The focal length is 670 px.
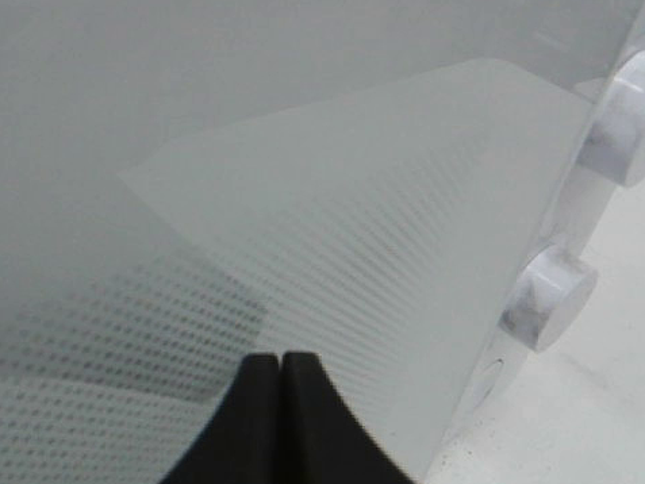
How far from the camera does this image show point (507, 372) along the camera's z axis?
13.57 inches

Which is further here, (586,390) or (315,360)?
(586,390)

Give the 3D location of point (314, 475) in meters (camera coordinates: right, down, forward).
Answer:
(-0.001, 0.027, 0.079)

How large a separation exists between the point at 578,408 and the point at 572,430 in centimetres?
1.6

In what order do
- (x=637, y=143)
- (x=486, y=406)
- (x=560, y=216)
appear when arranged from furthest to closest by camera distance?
(x=486, y=406) > (x=560, y=216) > (x=637, y=143)

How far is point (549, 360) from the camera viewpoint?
0.390 metres

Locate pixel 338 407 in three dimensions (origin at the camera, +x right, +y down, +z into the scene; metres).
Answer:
(0.002, 0.024, 0.096)

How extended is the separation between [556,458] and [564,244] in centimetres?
13.2

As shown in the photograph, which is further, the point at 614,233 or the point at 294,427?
the point at 614,233

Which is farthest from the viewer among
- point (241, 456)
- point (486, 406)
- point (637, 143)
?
point (486, 406)

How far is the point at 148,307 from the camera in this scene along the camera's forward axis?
9.8 cm

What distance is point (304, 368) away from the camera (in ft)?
0.356

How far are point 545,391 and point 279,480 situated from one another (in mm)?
302

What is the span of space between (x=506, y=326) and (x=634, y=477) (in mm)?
146

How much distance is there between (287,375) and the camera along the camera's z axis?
0.107 meters

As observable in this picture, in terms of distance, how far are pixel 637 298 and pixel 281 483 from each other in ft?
1.311

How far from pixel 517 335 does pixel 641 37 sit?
0.108 metres

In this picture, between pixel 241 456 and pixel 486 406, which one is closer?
pixel 241 456

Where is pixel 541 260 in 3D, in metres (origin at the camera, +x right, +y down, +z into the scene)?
(0.077, 0.006, 0.245)

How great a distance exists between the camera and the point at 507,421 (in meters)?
0.353

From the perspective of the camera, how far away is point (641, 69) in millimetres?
201

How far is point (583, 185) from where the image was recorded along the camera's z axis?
238 millimetres

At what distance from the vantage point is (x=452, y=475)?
1.060ft
